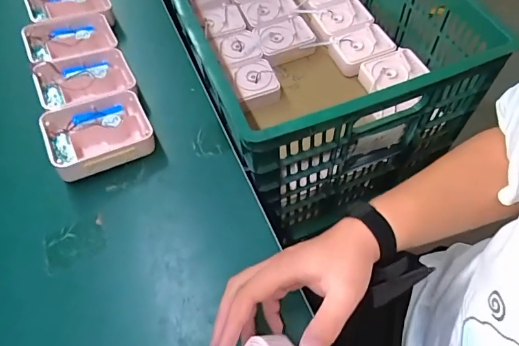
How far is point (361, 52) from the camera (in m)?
0.845
